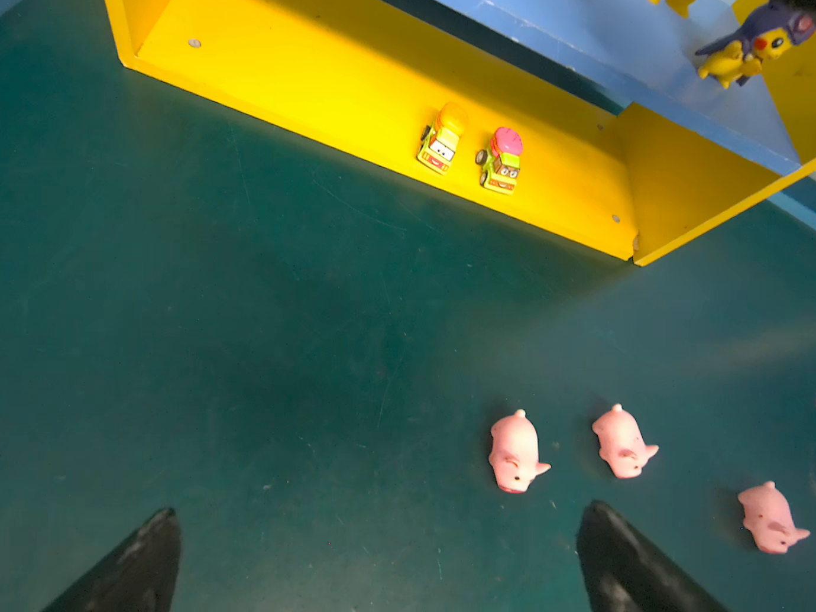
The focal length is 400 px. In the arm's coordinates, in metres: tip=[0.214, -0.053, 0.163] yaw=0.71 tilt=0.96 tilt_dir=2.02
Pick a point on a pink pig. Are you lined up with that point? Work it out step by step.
Pink pig: at (515, 462)
Where the gripper would land, going straight down: (287, 501)
Offset right in the image ≈ 0.141 m
Offset up in the image ≈ 0.020 m
Image right, in the arm's axes = (cos(yaw), sin(yaw)) = (cos(0.71), sin(0.71)) = (0.758, 0.652)
Image up, in the arm's axes = (-sin(yaw), cos(yaw)) = (-0.652, 0.758)
Move = offset right × image right + offset up × image up = 0.141 × (0.758, 0.652) + 0.020 × (-0.652, 0.758) = (0.094, 0.107) m
New position = tip + move = (0.214, -0.053) + (0.094, 0.107) = (0.308, 0.054) m
Distance to move = √(0.094² + 0.107²) = 0.142 m
Lined up (within 0.02 m)? 0.142 ≥ 0.02, so no
